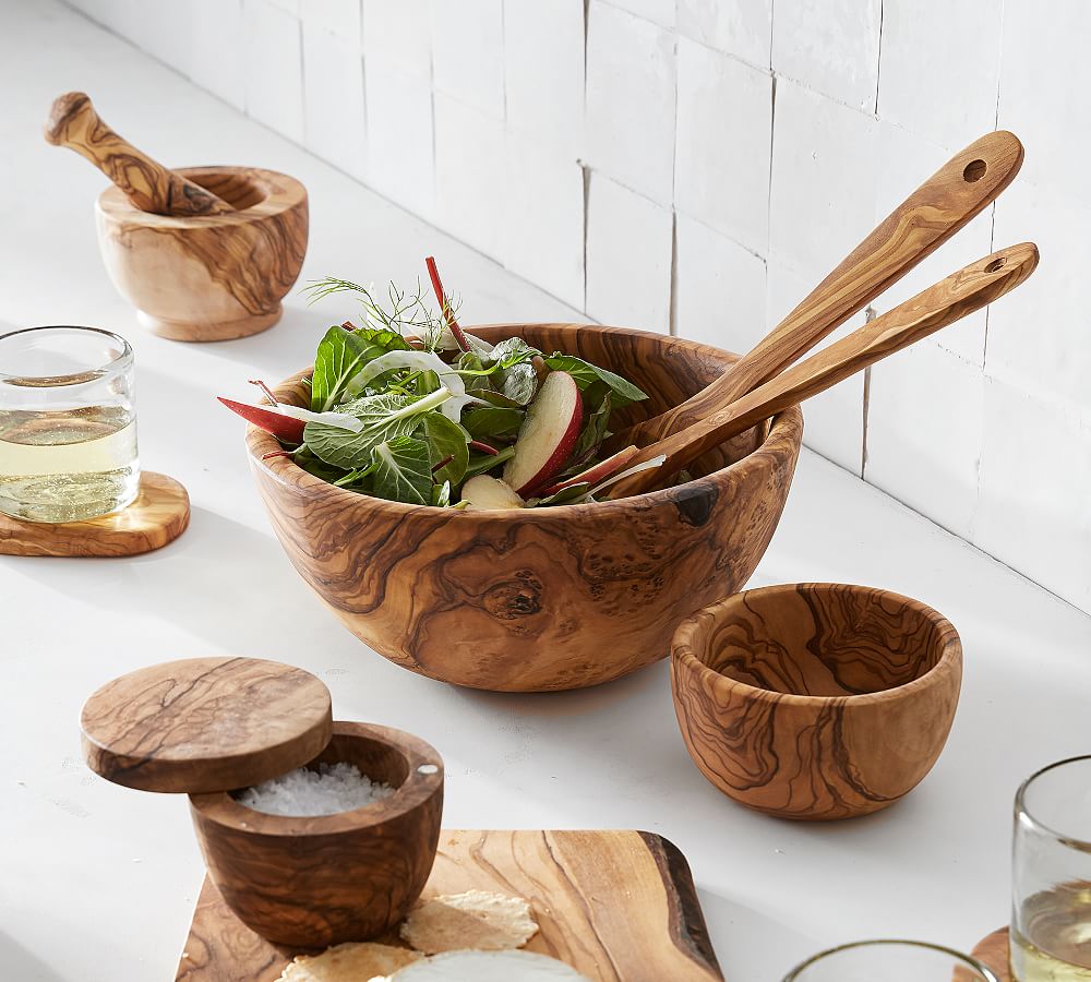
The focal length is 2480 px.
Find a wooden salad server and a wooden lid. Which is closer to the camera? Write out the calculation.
Wooden salad server: at (839, 360), depth ≈ 109.6 cm
Wooden lid: at (206, 723), depth ≈ 98.3 cm
Depths: 98.3 < 109.6
Closer to the camera: wooden lid
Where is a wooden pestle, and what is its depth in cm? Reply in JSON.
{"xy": [128, 162], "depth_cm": 158.1}
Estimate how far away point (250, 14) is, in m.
2.168
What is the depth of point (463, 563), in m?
1.072
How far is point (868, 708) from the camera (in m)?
1.023
